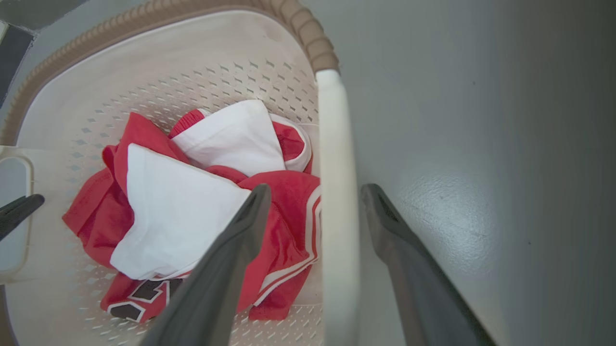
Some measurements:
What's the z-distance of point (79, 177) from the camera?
That's 0.210 m.

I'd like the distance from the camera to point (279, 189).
0.179 m or so.

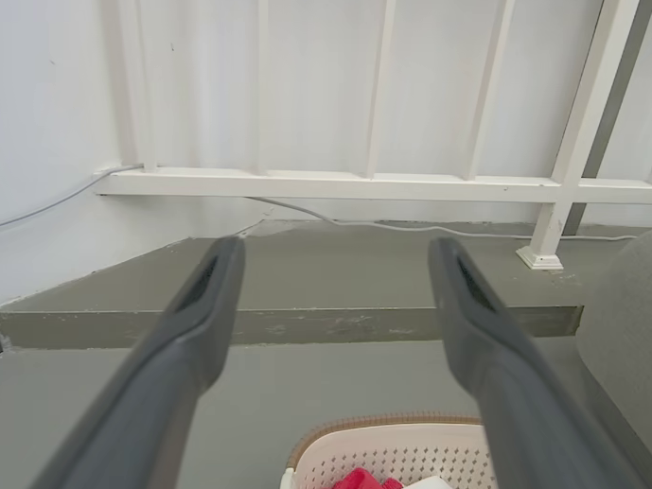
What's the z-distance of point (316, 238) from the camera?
That's 1.009 m.

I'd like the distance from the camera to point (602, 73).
0.777 m or so.

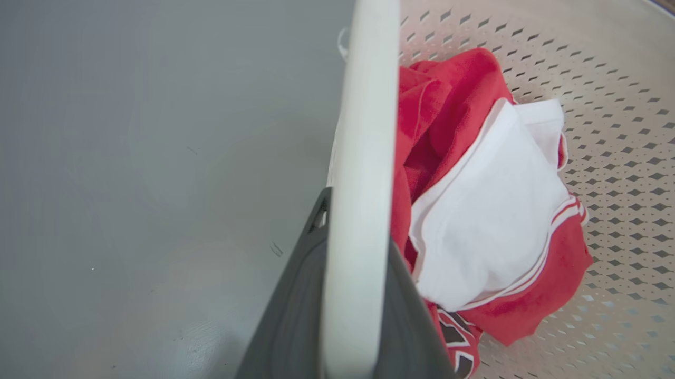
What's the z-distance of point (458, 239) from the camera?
That's 0.136 m.

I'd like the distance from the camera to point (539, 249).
0.154 m or so.

